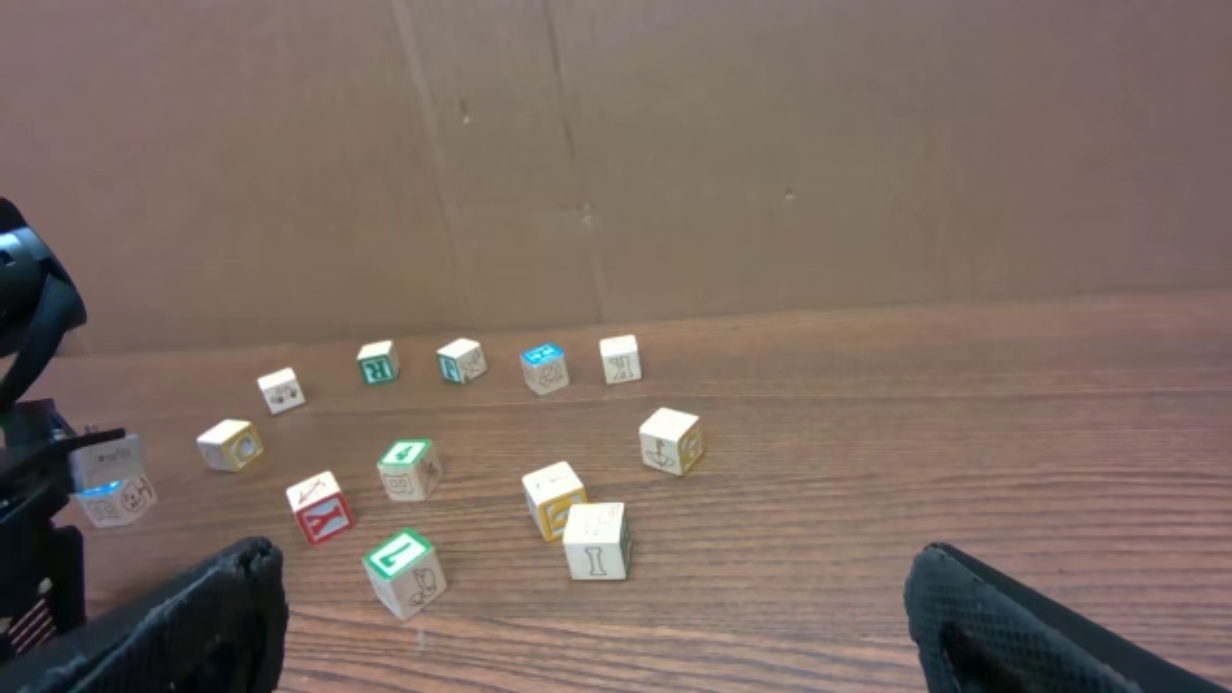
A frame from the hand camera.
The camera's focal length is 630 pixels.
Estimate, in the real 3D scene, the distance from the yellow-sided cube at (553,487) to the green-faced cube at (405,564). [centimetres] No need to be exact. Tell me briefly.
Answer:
About 9 centimetres.
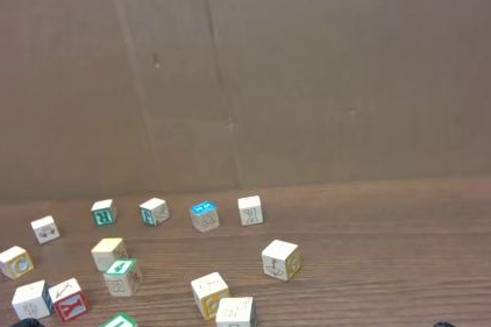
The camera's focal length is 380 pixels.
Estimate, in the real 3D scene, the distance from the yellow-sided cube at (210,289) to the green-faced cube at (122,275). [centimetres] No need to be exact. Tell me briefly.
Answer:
About 11 centimetres.
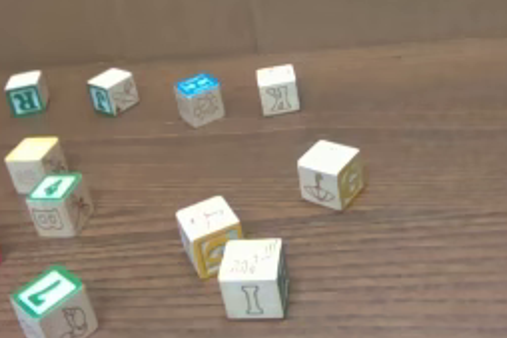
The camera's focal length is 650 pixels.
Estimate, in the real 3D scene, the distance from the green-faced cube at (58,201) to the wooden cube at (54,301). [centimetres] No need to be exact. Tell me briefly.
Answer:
About 10 centimetres.
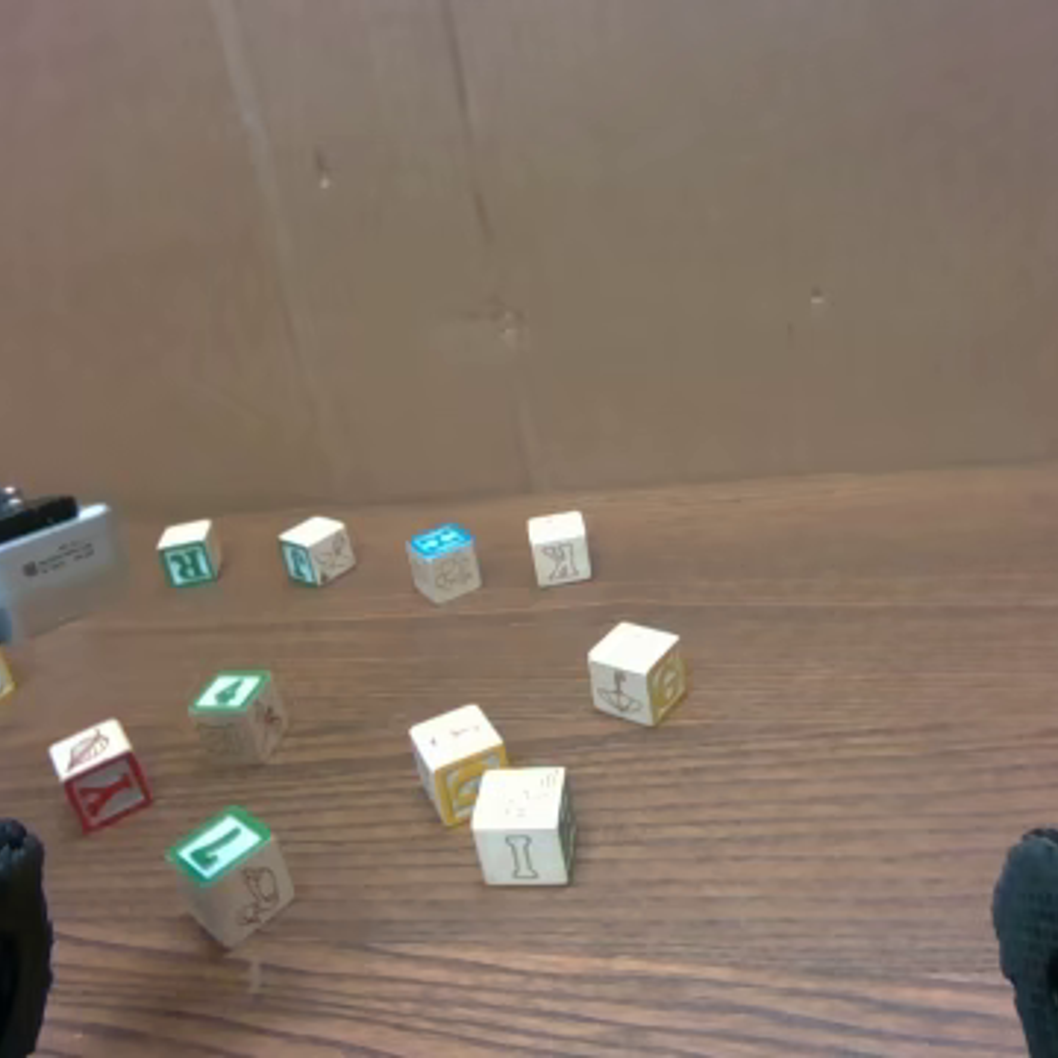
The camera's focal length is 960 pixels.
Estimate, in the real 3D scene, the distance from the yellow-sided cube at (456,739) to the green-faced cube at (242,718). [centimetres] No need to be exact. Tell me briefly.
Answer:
About 11 centimetres.
